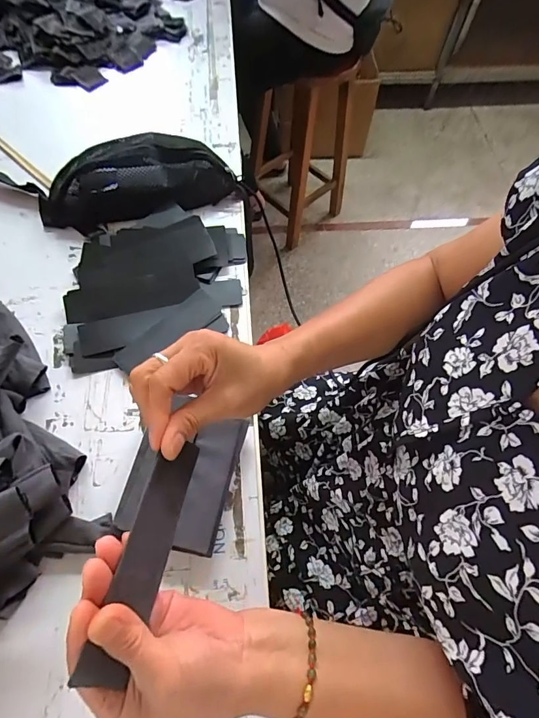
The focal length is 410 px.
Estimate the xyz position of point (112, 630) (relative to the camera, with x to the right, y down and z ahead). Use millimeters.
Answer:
(-87, 152, 231)

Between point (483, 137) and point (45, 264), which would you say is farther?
point (483, 137)

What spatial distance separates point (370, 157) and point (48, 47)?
136.4 cm

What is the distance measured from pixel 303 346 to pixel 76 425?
1.046 feet

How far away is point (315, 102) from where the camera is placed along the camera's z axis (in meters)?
1.190

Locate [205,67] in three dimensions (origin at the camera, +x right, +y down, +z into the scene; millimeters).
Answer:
(-130, -599, 851)

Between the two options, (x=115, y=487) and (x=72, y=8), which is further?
(x=72, y=8)

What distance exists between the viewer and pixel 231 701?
0.254m

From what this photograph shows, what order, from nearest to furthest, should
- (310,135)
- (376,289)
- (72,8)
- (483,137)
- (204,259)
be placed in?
(376,289) → (204,259) → (72,8) → (310,135) → (483,137)

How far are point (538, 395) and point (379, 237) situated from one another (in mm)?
1519

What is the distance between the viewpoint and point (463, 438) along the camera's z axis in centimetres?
26.1

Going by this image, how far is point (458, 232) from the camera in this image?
168.0cm

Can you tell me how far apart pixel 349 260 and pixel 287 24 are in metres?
0.790

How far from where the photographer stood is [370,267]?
1582mm

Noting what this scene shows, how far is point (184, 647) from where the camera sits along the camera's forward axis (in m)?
0.256

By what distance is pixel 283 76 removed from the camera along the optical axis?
1029mm

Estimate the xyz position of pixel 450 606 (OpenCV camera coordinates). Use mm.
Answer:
(110, 150, 250)

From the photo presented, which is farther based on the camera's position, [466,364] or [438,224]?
[438,224]

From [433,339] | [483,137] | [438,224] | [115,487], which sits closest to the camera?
[433,339]

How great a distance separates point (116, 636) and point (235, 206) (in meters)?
0.604

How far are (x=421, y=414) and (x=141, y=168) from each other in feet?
1.826

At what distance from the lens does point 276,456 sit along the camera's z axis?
597mm

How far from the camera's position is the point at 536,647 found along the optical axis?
0.682ft
